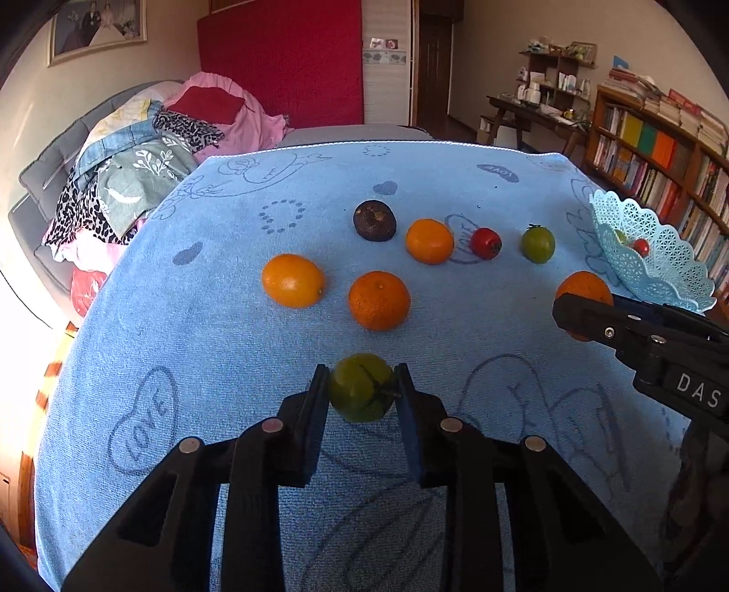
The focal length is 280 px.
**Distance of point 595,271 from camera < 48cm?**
yep

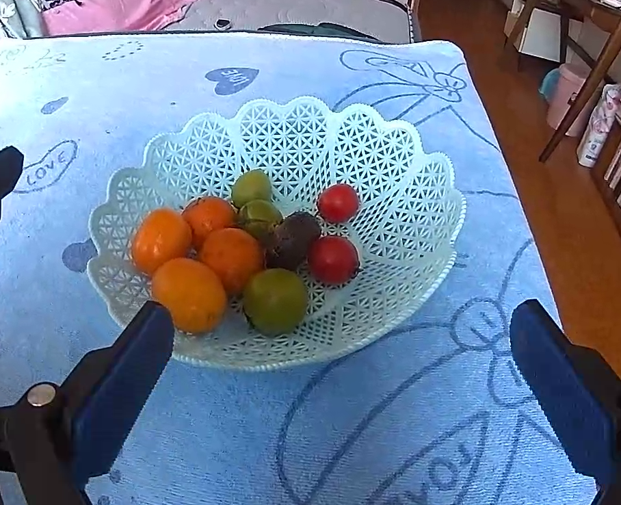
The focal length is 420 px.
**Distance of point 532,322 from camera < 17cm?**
yep

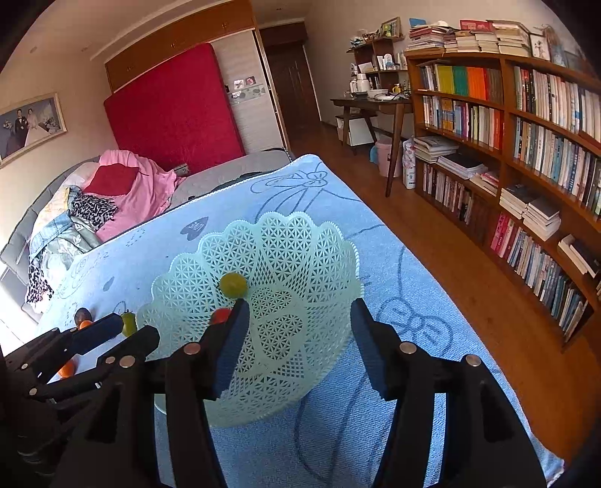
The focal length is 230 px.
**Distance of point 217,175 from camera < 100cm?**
nope

